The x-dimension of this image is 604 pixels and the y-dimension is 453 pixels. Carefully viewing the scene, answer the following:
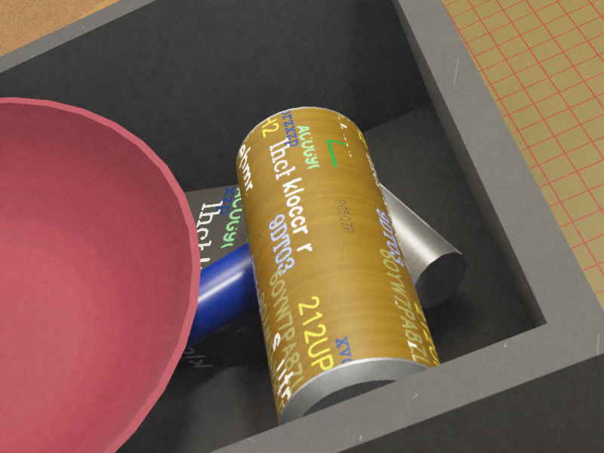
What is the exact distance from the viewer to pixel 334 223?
315 millimetres

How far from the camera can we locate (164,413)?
1.387ft

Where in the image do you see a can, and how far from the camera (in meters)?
(326, 264), 0.301 meters

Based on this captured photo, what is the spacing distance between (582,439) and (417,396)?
0.165 ft

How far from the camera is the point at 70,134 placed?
1.272 feet

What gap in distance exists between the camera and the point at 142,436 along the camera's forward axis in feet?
1.375

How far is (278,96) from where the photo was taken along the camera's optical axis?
466 mm

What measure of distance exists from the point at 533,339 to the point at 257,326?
181 millimetres

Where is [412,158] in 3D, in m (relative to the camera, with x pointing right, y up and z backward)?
(0.054, 0.033, -0.465)

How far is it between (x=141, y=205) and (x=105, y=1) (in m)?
0.362

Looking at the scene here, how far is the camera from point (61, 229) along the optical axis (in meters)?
0.394

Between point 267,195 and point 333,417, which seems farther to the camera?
point 267,195

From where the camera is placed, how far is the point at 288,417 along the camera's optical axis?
281 millimetres

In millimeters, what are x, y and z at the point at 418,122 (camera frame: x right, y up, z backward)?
(59, 52, -479)

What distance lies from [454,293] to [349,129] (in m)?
0.090

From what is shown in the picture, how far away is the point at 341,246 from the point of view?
0.307 m

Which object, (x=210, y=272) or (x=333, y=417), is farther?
(x=210, y=272)

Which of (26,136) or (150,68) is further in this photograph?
(150,68)
